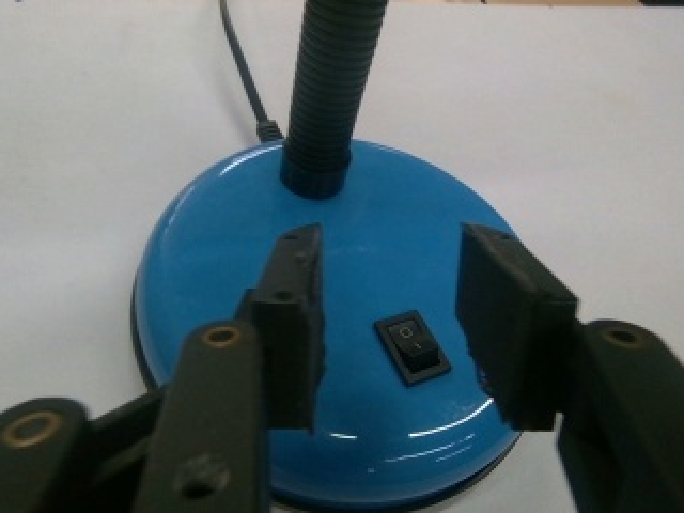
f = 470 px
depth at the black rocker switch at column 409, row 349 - 0.128 m
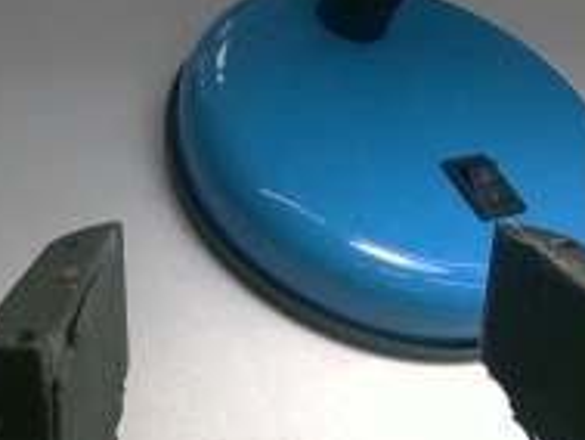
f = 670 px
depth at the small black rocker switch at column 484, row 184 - 0.184 m
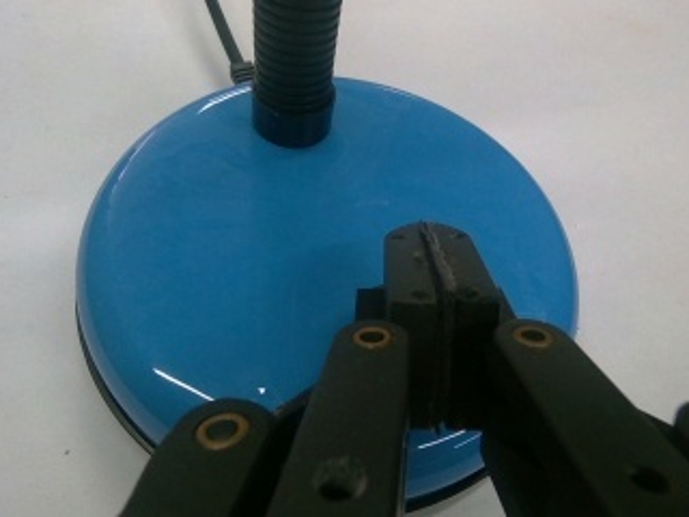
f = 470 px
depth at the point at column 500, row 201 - 0.135 m
